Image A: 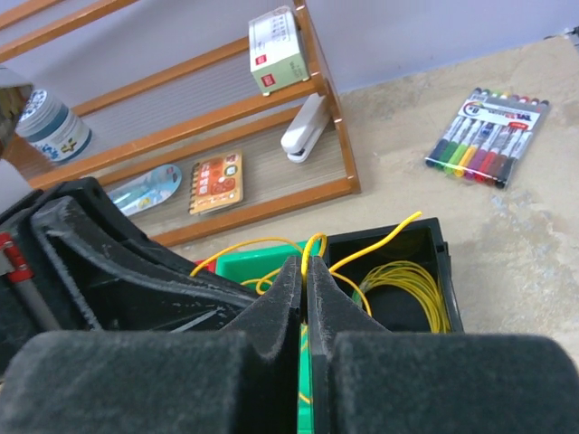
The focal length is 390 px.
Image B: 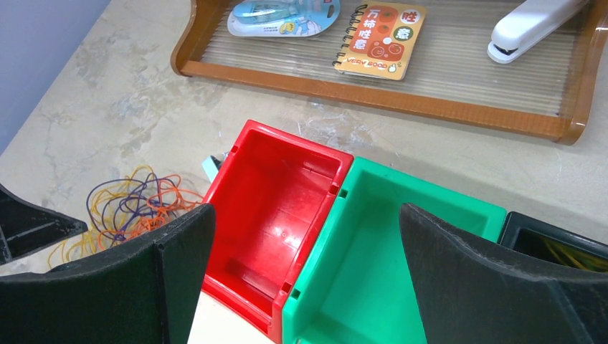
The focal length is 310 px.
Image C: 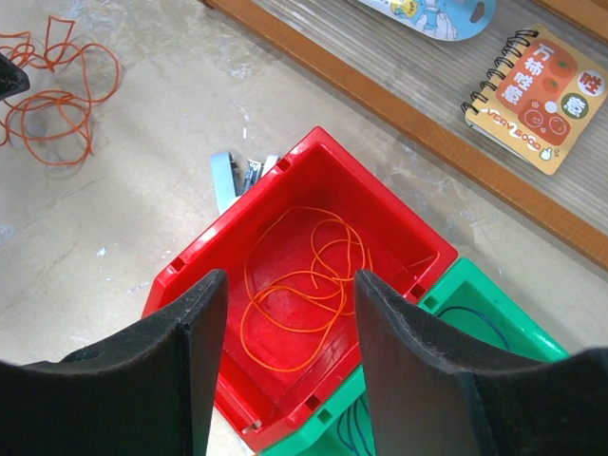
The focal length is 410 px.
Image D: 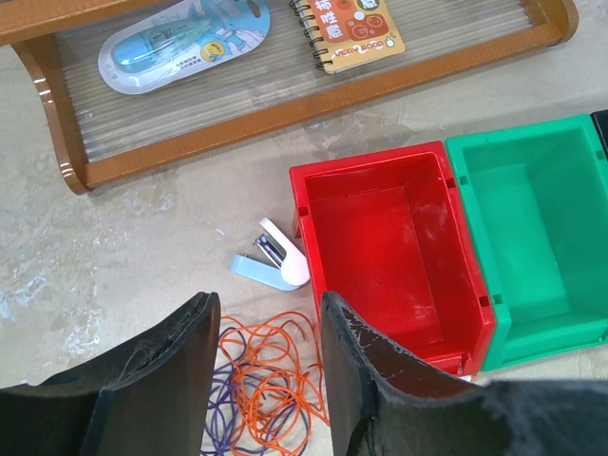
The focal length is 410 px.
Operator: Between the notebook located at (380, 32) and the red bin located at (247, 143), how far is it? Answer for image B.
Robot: 20.5 centimeters
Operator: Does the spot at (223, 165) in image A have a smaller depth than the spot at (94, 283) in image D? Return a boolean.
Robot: False
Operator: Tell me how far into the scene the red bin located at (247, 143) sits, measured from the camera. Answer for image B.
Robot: 31.3 centimeters
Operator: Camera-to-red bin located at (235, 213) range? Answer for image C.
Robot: 25.3 centimeters
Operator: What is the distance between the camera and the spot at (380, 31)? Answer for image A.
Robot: 55.7 centimeters
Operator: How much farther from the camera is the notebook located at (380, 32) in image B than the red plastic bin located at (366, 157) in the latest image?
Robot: 5.6 centimeters
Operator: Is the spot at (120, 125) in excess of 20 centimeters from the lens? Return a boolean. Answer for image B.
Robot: True
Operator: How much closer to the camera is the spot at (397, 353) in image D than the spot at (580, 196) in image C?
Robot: 24.4 centimeters
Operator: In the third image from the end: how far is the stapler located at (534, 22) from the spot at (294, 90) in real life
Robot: 24.9 centimeters
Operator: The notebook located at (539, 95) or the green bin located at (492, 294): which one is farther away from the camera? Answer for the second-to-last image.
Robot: The notebook
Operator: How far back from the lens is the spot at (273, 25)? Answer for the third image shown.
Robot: 34.1 centimeters
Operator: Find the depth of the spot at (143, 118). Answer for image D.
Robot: 37.9 centimeters
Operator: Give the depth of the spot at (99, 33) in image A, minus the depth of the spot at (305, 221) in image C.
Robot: 22.2 centimeters
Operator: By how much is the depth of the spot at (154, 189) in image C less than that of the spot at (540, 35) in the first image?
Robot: 21.1 centimeters
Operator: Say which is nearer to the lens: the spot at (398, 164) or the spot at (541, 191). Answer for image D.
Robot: The spot at (398, 164)
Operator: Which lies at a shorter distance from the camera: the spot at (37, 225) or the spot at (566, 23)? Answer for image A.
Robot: The spot at (37, 225)
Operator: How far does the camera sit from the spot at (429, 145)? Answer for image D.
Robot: 31.2 centimeters
